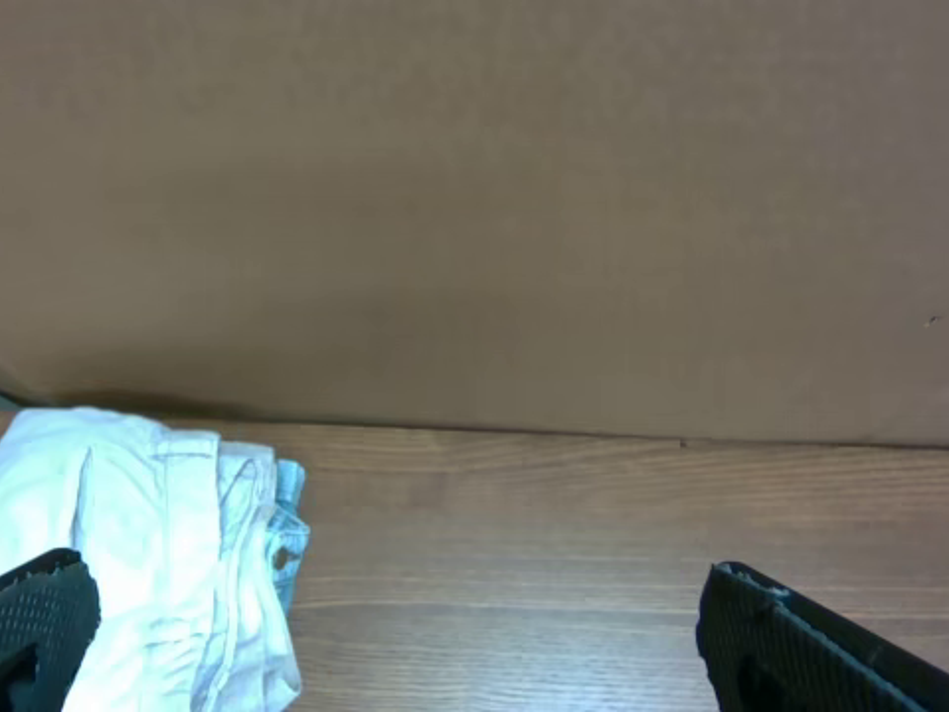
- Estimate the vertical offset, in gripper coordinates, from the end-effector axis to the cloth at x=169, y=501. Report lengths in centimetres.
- 23.7 cm down
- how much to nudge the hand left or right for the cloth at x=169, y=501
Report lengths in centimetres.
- 17.3 cm to the left
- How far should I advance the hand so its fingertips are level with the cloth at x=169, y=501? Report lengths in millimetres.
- ~314 mm
